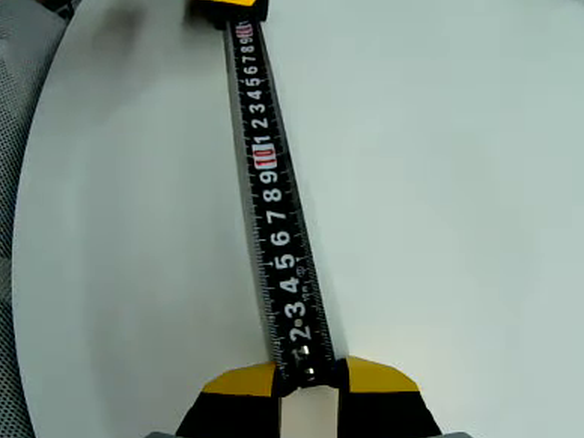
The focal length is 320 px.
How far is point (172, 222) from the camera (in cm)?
14.9
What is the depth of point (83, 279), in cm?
13.8
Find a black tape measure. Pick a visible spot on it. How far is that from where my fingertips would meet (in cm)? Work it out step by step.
Where the fingertips would meet: at (319, 348), depth ≈ 12.5 cm
Black tape measure: at (301, 349), depth ≈ 10.7 cm
Forward = object depth - fingertip depth = 10.7 - 12.5 = -1.8 cm
Right of the fingertips ≈ -0.7 cm
Down from the fingertips ≈ -0.9 cm
Straight-line distance = √(forward² + right² + down²) = √((-1.8)² + (-0.7)² + (-0.9)²) = 2.1 cm
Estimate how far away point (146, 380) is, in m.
0.120
